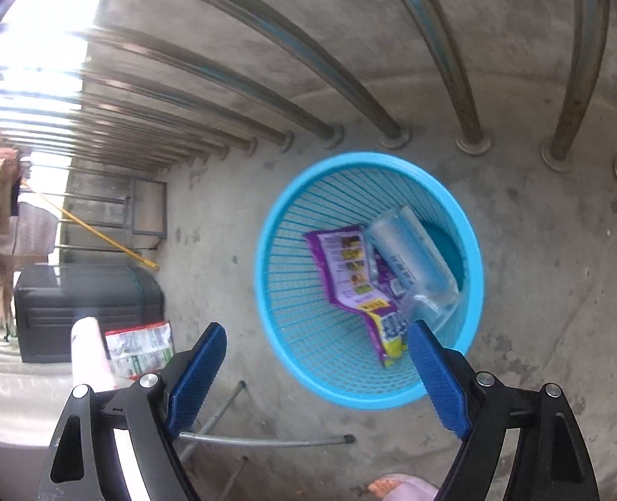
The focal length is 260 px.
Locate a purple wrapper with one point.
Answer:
(354, 285)

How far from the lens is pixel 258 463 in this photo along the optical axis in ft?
2.069

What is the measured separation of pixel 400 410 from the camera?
15.99 inches

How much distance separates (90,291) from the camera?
85.4 centimetres

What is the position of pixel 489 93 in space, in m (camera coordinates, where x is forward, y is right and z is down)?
(0.321, 0.305, -0.276)

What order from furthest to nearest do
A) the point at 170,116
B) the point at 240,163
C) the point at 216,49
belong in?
the point at 240,163
the point at 170,116
the point at 216,49

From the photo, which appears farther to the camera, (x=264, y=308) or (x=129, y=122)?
(x=129, y=122)

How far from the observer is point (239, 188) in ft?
2.497

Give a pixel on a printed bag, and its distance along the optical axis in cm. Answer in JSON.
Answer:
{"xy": [139, 348], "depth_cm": 90.8}

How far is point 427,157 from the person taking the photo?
41.1 centimetres

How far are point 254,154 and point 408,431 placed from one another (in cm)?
77.7

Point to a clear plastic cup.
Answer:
(414, 263)

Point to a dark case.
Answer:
(83, 310)

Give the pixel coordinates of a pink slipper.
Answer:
(401, 496)

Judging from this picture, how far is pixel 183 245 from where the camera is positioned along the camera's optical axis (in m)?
1.000

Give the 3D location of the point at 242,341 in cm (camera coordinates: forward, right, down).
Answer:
(69.4, -18.5, 25.0)

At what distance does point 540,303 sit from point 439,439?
29.4 centimetres

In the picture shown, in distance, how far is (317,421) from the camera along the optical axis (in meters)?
0.510

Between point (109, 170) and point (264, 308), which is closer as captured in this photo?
point (264, 308)

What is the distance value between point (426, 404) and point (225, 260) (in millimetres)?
654

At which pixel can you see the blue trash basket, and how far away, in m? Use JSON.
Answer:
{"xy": [280, 318], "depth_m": 0.329}

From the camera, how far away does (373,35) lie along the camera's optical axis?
30.9 centimetres

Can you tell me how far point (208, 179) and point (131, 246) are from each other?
67.1 cm
